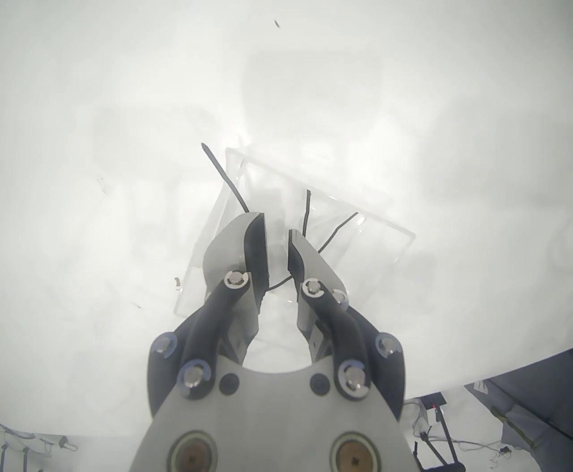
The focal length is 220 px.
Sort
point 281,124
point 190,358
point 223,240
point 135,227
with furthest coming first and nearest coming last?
point 135,227 > point 281,124 > point 223,240 > point 190,358

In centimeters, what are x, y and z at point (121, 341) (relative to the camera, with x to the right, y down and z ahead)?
(-14.4, 9.7, 18.9)

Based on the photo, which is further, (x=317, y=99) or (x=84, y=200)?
(x=84, y=200)

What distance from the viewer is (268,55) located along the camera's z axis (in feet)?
0.349

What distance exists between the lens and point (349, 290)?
0.162 metres

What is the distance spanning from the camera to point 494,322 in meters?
0.176

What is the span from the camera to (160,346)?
7.2 cm

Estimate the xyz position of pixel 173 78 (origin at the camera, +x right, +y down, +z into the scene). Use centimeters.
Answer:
(-5.7, -8.5, 11.1)

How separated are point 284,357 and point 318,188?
154 millimetres

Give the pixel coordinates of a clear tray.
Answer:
(358, 207)

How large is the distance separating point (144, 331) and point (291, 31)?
239mm

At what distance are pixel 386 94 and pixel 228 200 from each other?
108mm

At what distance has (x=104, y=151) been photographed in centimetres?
12.6

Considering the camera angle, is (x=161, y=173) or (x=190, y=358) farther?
(x=161, y=173)

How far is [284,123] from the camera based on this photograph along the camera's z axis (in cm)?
11.9

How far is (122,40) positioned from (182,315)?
0.606 ft

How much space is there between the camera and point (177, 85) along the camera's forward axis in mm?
112

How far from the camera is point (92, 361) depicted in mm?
202
